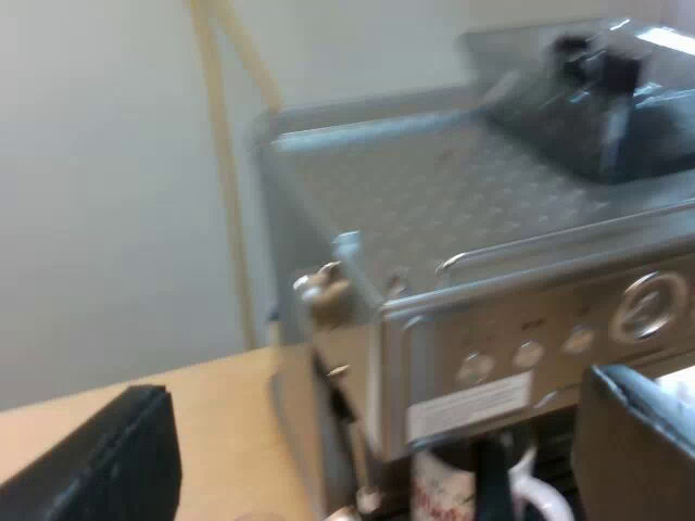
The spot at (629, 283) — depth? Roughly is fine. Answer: about 0.33 meters
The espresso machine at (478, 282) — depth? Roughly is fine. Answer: about 0.30 meters
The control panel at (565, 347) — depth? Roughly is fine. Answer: about 0.34 meters
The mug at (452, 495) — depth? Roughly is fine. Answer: about 0.43 meters
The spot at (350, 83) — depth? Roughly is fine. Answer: about 0.78 meters
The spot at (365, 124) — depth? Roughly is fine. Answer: about 0.46 meters
